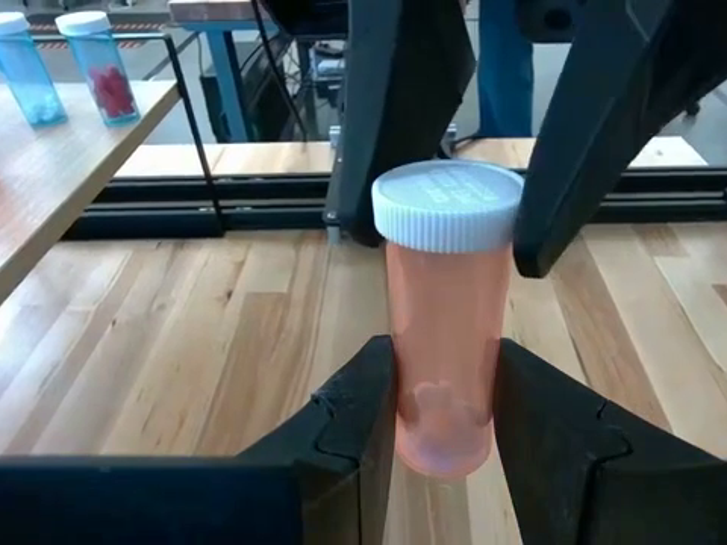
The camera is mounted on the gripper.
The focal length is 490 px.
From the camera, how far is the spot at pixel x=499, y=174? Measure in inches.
Approximately 3.5 in
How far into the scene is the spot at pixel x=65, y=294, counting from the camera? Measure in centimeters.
Approximately 42.4 cm
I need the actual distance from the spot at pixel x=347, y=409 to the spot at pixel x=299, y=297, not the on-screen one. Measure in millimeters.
Approximately 331 mm
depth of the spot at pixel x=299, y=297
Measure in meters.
Approximately 0.399 m
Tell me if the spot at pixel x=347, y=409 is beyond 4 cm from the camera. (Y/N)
Y
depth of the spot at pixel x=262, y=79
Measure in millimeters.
Approximately 1753 mm
